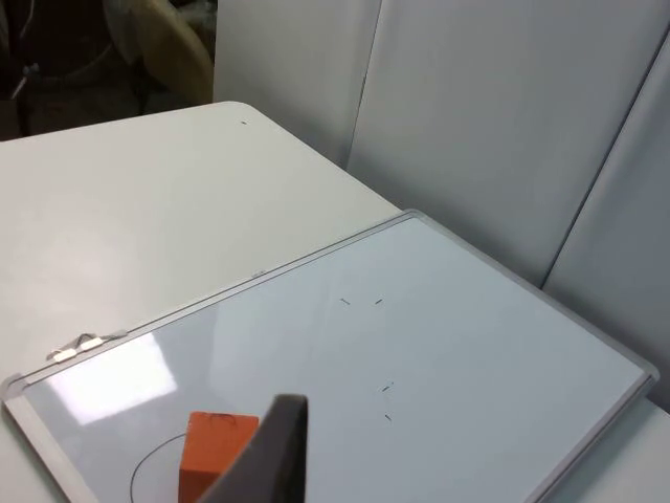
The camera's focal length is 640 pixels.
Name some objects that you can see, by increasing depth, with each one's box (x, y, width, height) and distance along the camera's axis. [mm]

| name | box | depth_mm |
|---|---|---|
| orange block | [178, 412, 81, 91] | 452 |
| whiteboard | [5, 212, 648, 291] | 685 |

